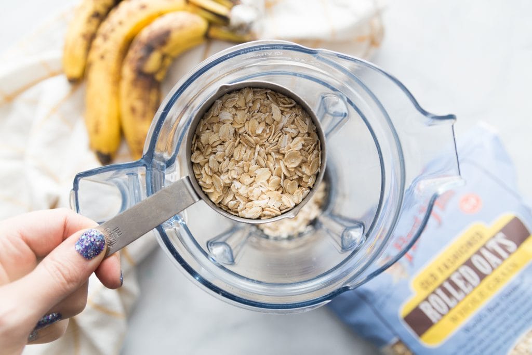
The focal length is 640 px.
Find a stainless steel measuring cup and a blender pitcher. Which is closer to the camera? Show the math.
Stainless steel measuring cup: at (191, 186), depth: about 39.2 cm
Blender pitcher: at (356, 179), depth: about 46.8 cm
Depths: 39.2 < 46.8
Closer: stainless steel measuring cup
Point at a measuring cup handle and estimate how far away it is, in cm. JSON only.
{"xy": [147, 214], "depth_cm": 37.7}
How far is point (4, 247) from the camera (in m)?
0.411
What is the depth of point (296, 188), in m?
0.410
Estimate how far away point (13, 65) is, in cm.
54.5
